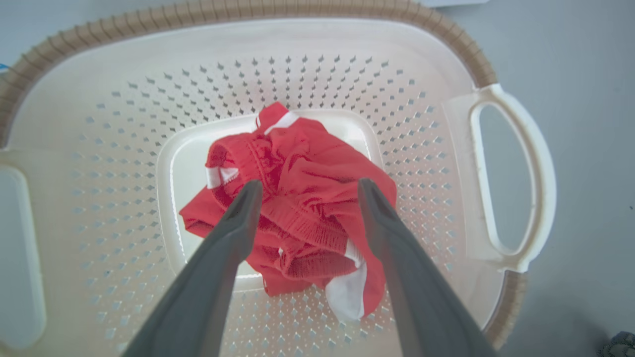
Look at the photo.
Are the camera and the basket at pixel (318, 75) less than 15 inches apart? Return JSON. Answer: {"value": true}
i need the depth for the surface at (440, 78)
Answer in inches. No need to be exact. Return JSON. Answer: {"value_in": 8}
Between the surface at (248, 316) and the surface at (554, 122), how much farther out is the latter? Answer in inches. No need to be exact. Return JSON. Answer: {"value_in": 4}
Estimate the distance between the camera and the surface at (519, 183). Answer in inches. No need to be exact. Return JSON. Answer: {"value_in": 12}
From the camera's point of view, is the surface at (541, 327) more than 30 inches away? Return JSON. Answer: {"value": false}
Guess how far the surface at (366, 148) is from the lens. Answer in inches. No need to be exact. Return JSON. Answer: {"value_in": 12}
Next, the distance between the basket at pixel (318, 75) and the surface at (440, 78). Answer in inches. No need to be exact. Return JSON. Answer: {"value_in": 4}
